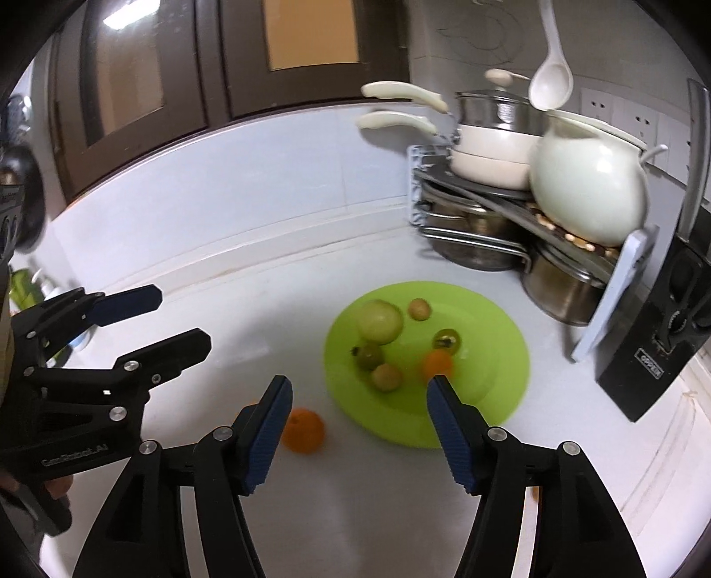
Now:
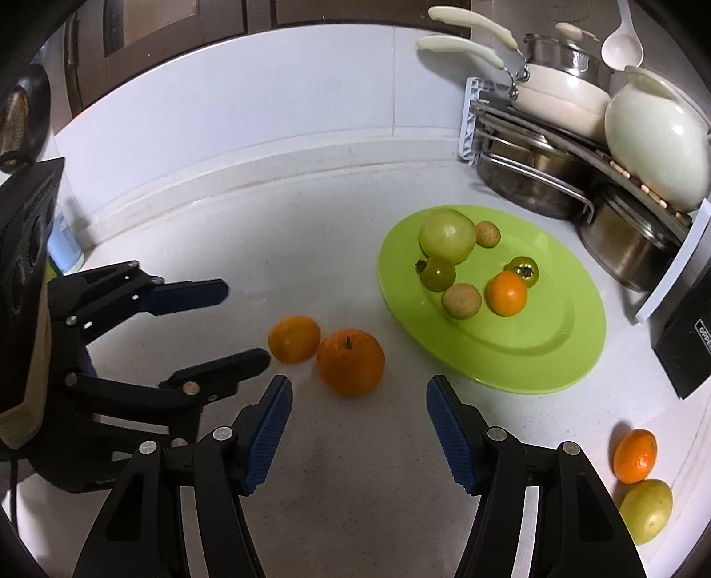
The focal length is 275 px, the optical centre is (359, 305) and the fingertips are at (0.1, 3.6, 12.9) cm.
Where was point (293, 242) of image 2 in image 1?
[261, 331]
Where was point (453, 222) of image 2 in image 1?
[380, 312]
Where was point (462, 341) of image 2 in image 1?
[385, 411]
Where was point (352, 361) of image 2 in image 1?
[299, 432]
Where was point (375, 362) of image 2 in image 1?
[317, 432]
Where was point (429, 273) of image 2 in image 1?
[362, 357]
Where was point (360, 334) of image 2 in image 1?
[305, 412]
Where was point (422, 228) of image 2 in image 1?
[358, 318]
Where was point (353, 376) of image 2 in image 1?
[301, 441]
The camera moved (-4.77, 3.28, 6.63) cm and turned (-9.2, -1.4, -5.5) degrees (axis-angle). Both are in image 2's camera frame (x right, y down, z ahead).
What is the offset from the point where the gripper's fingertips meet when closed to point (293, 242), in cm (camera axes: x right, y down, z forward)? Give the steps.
Match in image 1: (261, 331)
Lens distortion: too large to triangulate
Depth ≈ 27.3 cm
Right of the camera ≈ -6.8 cm
Down from the camera ≈ -6.6 cm
From the fingertips = (right, down, depth) − fingertips = (-6.8, -6.6, 27.3) − (0.1, 3.6, 12.9) = (-6.9, -10.2, 14.4) cm
Would the fingertips close on that exact spot? no
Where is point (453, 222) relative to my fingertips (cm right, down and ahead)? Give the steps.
Match in image 1: (380, 312)
Lens distortion: too large to triangulate
Depth ≈ 20.8 cm
Right of the camera ≈ 7.6 cm
Down from the camera ≈ -6.8 cm
From the fingertips = (right, down, depth) − fingertips = (7.6, -6.8, 20.8) − (0.1, 3.6, 12.9) = (7.5, -10.4, 7.9) cm
Would the fingertips close on that exact spot? no
